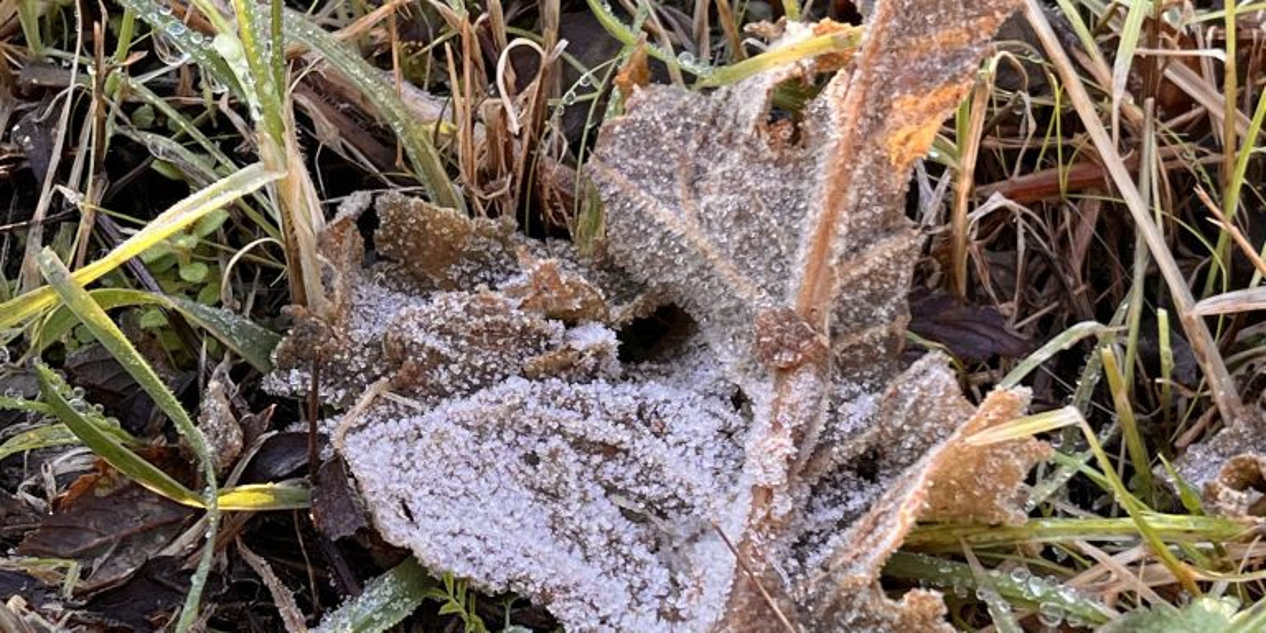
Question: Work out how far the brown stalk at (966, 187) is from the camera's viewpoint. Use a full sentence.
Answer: The estimated depth of the brown stalk at (966, 187) from the camera is 343 mm.

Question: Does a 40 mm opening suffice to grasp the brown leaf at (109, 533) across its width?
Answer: Yes.

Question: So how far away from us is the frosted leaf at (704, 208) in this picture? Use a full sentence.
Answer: The estimated depth of the frosted leaf at (704, 208) from the camera is 335 mm.

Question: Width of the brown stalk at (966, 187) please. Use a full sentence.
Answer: From the image, the width of the brown stalk at (966, 187) is estimated at 3 mm.

